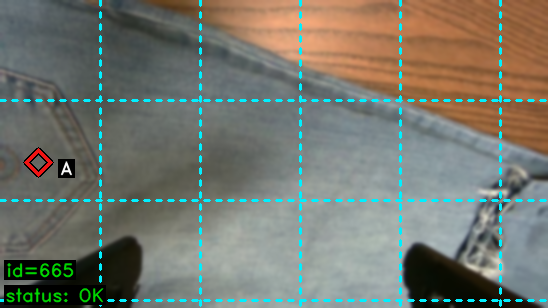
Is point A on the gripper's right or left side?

Left.

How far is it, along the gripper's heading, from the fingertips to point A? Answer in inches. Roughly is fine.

Roughly 3 inches.

